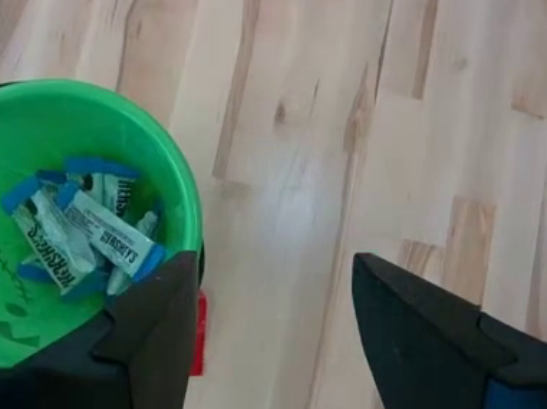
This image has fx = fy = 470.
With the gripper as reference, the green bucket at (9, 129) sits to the left.
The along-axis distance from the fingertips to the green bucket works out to 7.3 in.
